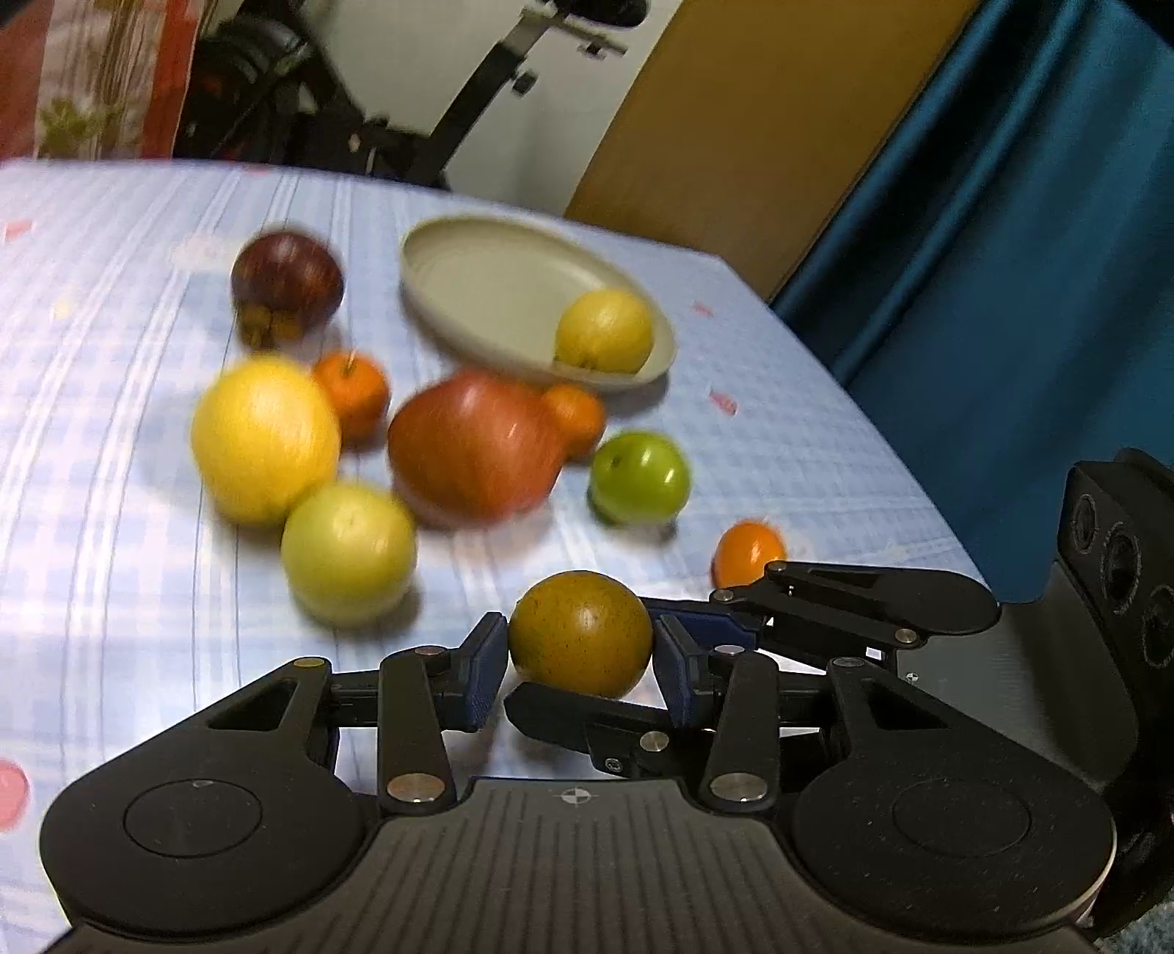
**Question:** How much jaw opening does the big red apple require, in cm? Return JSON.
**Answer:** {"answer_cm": 6}

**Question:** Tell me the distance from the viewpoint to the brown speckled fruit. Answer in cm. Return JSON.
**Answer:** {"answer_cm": 14}

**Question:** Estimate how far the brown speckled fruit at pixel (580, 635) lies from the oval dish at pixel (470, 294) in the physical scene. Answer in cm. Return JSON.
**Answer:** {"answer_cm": 26}

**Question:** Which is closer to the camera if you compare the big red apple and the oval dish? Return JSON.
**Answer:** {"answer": "big red apple"}

